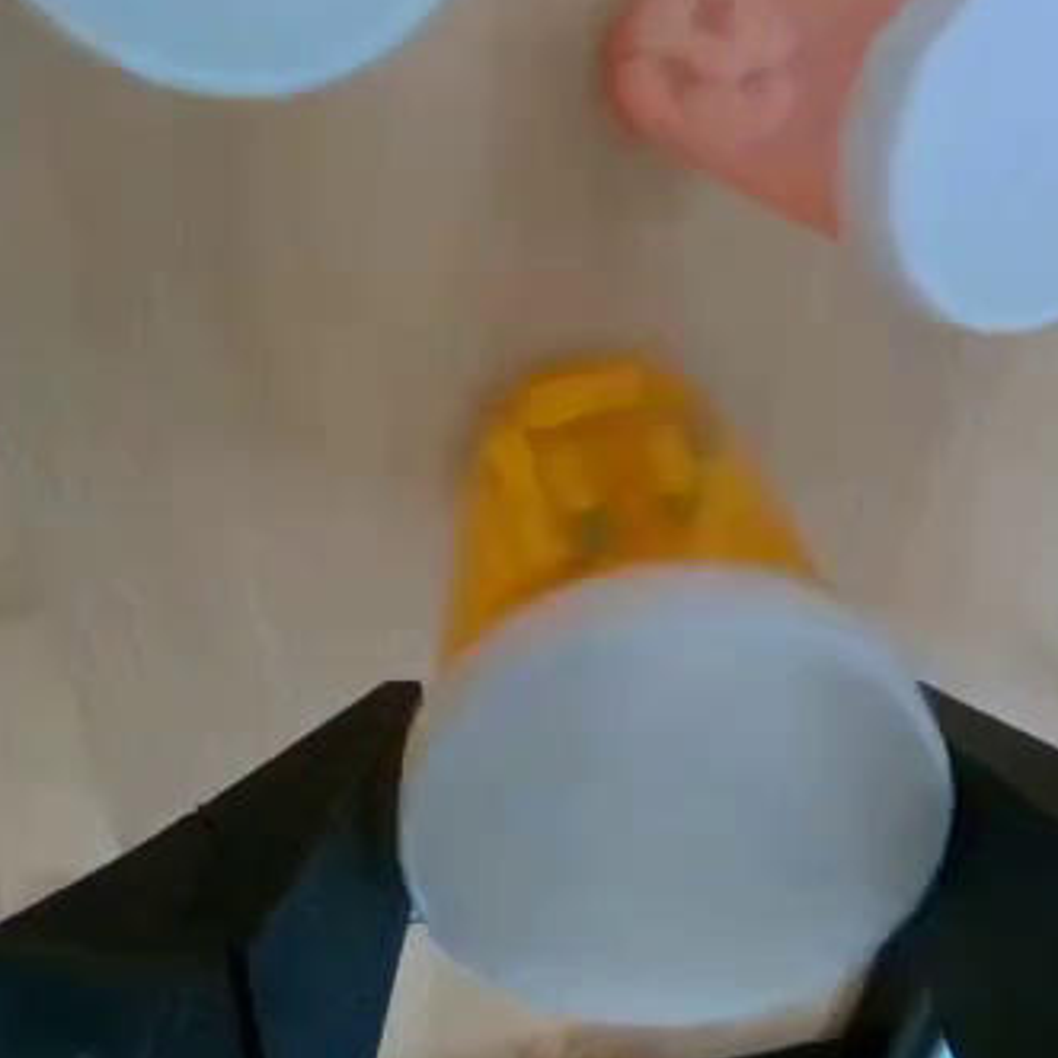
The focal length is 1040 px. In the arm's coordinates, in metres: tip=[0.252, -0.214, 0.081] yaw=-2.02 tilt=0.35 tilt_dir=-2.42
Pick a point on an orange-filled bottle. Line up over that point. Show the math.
Orange-filled bottle: at (608, 525)
Spot straight below the gripper: (640, 720)
Offset right in the image ~ -0.002 m
Offset up in the image ~ 0.020 m
Image right, in the arm's axes = (cos(yaw), sin(yaw)) = (cos(-2.02), sin(-2.02)) = (-0.434, -0.901)
Image up, in the arm's axes = (-sin(yaw), cos(yaw)) = (0.901, -0.434)
Move = offset right * image right + offset up * image up = -0.002 * (-0.434, -0.901) + 0.020 * (0.901, -0.434) = (0.019, -0.007) m
Goal = tip + move = (0.252, -0.214) + (0.019, -0.007) = (0.271, -0.221) m
Distance to move = sqrt(0.019**2 + (-0.007)**2) = 0.02025 m
Lined up before the move (within 0.02 m)? 0.02025 >= 0.02, so no
